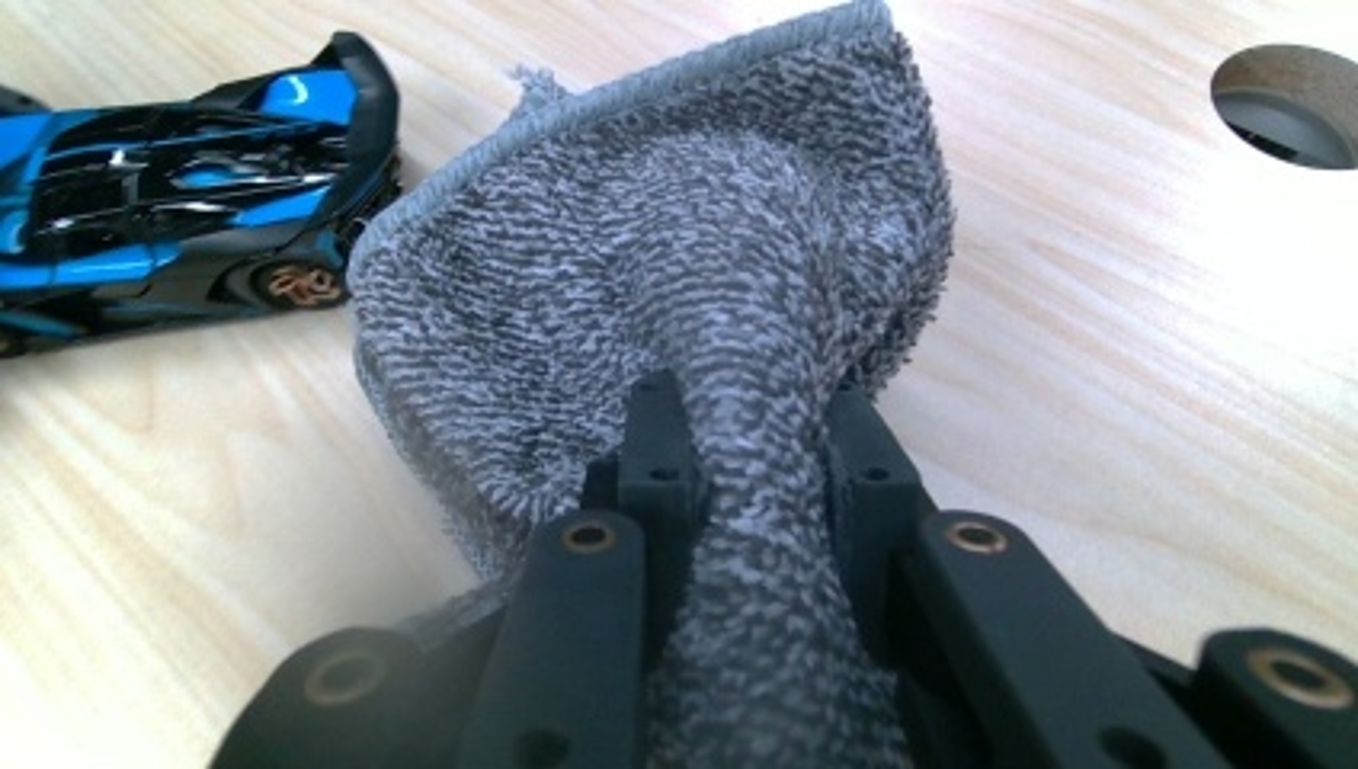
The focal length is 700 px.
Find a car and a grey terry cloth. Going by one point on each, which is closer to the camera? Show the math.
Car: pixel (190, 206), depth: about 17.3 cm
Grey terry cloth: pixel (690, 225), depth: about 9.9 cm
Comparison: 9.9 < 17.3
Closer to the camera: grey terry cloth
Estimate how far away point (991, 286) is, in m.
0.180
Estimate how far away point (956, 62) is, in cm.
21.6
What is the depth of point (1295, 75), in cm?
21.1
